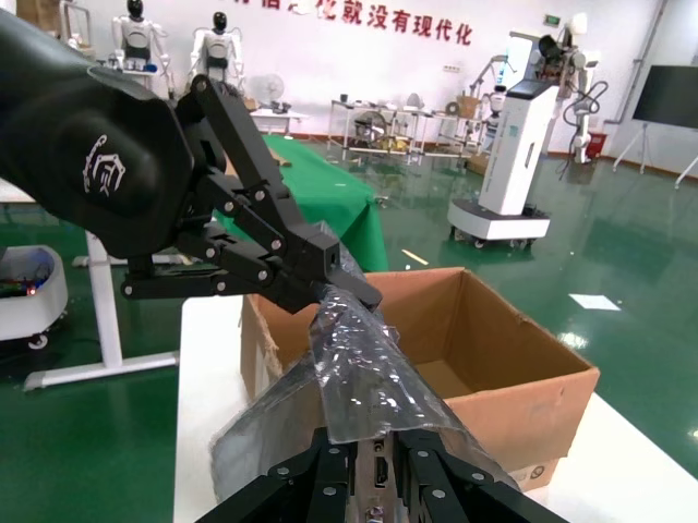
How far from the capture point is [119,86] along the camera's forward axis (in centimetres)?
18.8

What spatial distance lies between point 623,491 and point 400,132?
5.890m

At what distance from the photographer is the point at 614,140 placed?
6.890m

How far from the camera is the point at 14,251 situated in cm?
178.2

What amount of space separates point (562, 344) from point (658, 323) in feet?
8.417

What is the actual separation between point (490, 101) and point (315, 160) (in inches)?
196.07

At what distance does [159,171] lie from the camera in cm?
18.9

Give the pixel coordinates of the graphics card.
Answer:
(377, 473)

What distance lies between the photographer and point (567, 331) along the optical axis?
2.246 meters

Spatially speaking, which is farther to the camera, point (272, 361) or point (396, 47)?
point (396, 47)

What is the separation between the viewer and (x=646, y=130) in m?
6.447

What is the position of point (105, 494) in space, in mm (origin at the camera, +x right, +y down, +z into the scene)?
(-661, 618, 1135)

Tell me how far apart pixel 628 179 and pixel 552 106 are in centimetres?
454.2

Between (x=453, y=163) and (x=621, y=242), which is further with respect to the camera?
(x=453, y=163)

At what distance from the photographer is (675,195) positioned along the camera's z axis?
19.021 feet

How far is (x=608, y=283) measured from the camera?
2.908m

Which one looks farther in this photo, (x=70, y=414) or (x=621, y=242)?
(x=621, y=242)

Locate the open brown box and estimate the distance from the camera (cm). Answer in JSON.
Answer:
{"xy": [481, 348], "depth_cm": 58.3}

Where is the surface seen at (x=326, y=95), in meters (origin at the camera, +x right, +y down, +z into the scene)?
(-0.333, -2.283, 5.754)
